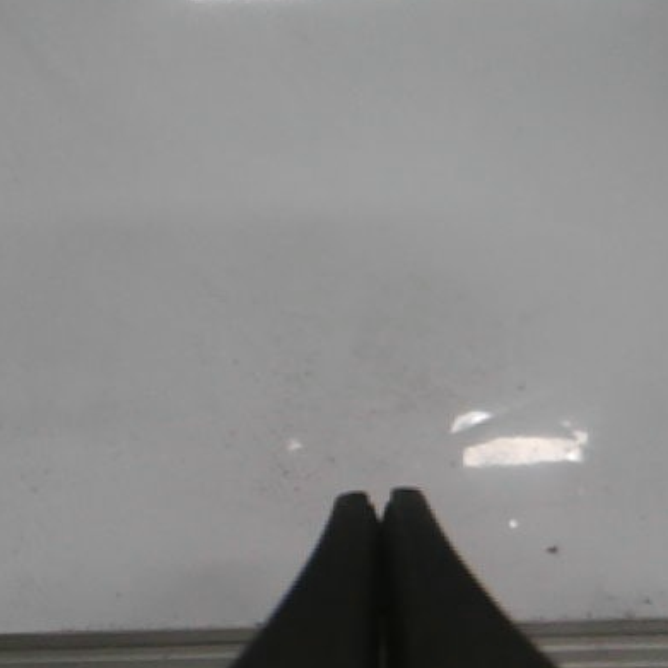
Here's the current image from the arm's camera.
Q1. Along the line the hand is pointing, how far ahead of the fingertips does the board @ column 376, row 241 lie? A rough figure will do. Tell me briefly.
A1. About 2 inches along the axis.

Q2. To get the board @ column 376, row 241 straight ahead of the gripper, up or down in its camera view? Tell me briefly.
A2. Looks like up.

